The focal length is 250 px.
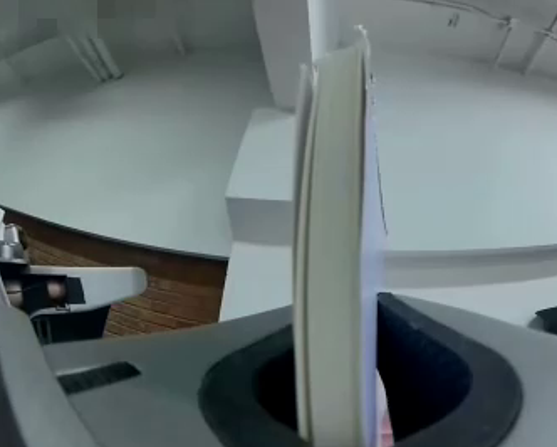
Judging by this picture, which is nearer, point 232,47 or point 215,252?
point 215,252

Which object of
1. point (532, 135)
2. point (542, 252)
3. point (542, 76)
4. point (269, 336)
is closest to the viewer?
point (269, 336)

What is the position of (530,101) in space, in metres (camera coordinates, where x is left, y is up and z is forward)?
(-1.892, 0.888, 1.138)

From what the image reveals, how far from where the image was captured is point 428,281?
1106mm

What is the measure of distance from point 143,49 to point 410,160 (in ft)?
8.901

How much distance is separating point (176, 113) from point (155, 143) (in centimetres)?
27.9

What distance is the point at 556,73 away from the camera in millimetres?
1104

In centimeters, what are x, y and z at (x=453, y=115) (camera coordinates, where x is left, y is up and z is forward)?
(-110.0, 68.2, 125.0)

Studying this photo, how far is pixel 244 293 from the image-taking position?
3.712 ft

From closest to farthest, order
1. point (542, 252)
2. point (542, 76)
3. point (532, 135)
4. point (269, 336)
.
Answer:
1. point (269, 336)
2. point (542, 252)
3. point (532, 135)
4. point (542, 76)

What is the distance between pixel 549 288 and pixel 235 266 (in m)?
1.648

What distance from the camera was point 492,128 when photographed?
3.764 ft

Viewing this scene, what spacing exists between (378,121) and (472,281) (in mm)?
1064

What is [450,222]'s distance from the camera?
1.030 meters

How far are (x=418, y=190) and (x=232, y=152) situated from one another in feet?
3.551

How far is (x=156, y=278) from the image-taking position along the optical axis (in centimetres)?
147.6

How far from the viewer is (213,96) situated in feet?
5.766

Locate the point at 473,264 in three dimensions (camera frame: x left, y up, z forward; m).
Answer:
(-0.980, -0.264, 1.065)

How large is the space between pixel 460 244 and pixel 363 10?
1.779 meters

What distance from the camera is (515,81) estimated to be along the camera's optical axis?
123.1 centimetres

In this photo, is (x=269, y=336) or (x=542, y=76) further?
(x=542, y=76)

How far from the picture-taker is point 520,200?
0.951 meters
